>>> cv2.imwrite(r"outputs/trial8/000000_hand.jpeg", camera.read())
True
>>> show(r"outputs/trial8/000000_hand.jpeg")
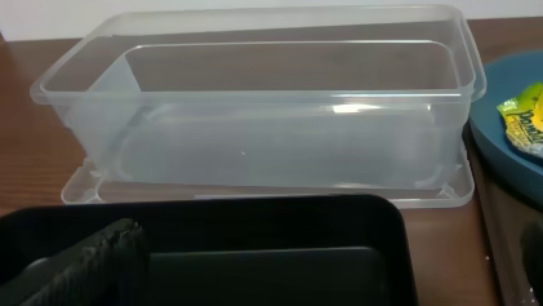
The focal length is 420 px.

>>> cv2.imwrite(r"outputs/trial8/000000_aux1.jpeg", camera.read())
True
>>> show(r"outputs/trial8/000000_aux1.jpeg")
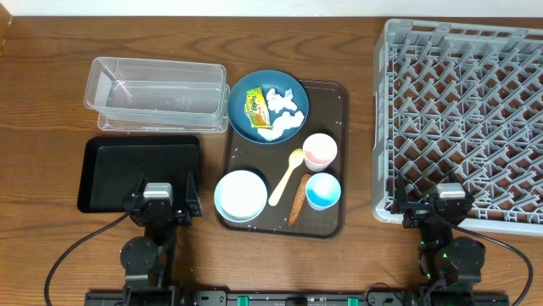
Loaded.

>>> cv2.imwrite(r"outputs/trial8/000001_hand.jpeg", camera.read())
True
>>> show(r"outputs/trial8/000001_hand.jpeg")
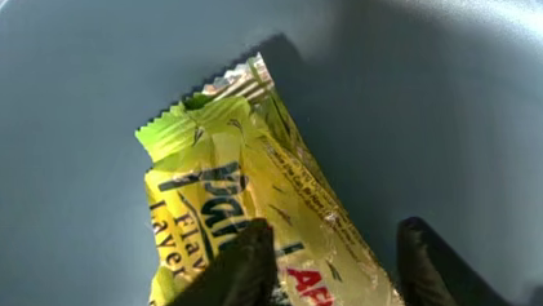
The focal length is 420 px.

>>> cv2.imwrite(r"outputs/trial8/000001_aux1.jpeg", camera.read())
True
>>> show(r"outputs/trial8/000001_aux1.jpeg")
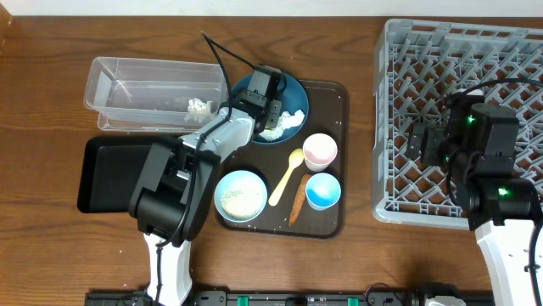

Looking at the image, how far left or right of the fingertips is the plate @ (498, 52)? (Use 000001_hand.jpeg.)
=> Right 4.2 cm.
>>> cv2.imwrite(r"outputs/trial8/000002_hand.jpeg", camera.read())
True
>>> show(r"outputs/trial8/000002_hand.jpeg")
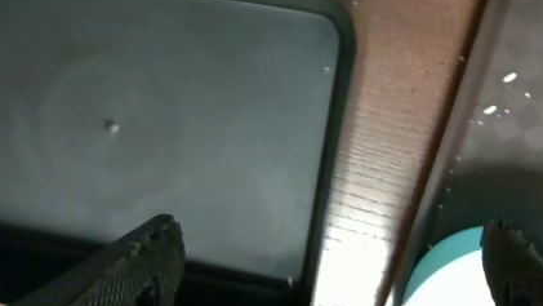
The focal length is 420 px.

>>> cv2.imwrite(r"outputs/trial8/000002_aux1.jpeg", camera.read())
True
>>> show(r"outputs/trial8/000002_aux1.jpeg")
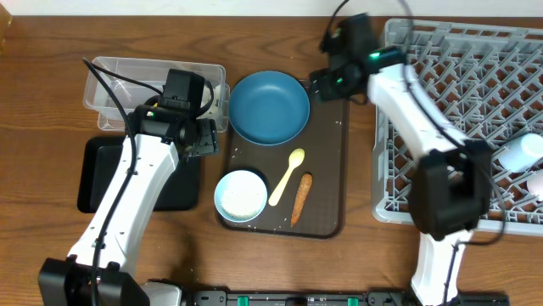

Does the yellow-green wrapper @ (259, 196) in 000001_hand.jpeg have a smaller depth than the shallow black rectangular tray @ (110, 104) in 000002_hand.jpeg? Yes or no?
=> Yes.
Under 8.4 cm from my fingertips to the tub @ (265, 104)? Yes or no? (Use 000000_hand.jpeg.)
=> No.
